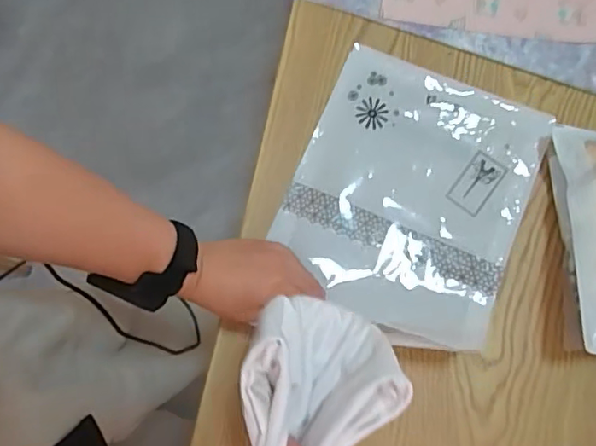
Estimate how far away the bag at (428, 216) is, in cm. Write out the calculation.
Edge pixels: (489, 95), (393, 344)
Actual size ≈ 27.6 cm
Apparent size = √((489 − 393)² + (344 − 95)²) = 267 px
Focal length ≈ 560 px
Depth = focal length × actual size ÷ apparent size = 560 × 27.6 ÷ 267 = 57.9 cm
